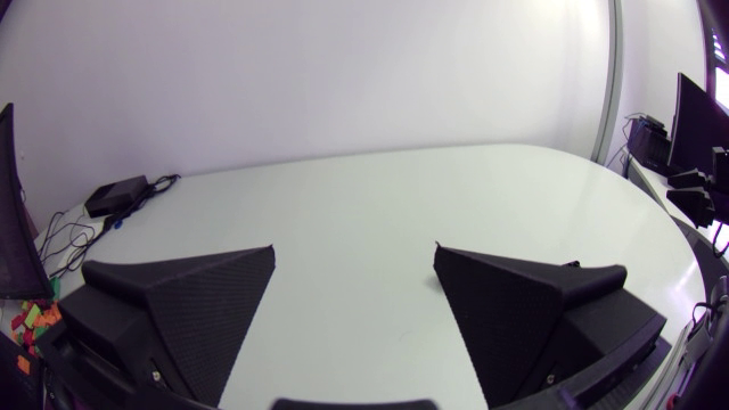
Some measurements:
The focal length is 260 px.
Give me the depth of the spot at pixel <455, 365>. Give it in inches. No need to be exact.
9 inches.
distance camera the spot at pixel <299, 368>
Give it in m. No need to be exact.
0.25 meters.
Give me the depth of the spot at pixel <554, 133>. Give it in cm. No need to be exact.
86 centimeters.
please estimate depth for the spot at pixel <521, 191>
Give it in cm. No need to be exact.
54 centimeters.
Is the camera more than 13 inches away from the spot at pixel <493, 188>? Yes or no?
Yes.
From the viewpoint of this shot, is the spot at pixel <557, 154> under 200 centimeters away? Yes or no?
Yes.
